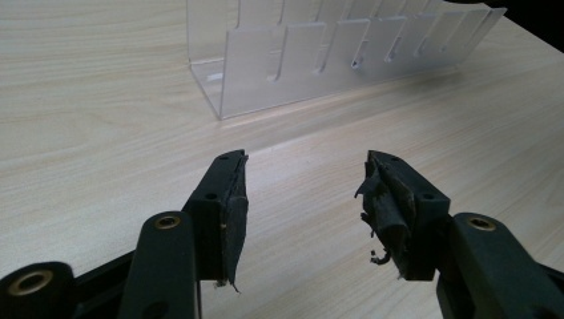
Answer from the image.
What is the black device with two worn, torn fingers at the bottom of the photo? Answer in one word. Gripper
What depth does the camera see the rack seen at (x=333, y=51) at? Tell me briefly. It's 201 mm away.
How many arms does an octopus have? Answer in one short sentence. An octopus has eight arms.
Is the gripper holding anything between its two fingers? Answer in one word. No
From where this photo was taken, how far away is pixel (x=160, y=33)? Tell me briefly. About 250 mm from the camera.
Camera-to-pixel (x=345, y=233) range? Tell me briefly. It's 174 mm away.
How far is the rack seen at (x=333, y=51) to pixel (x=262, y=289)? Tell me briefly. approx 159 mm
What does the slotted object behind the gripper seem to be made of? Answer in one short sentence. It seems to be made of clear plastic.
